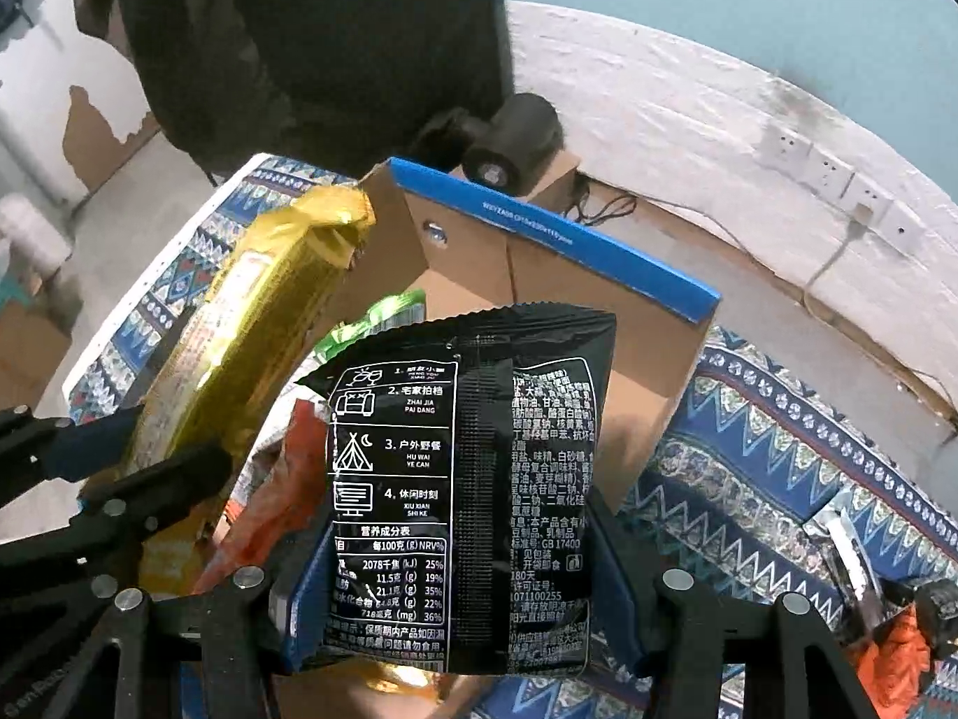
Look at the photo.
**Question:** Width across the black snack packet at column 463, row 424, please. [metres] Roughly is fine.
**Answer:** 0.06

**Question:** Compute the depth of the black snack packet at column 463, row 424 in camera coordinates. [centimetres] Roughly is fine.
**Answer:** 10

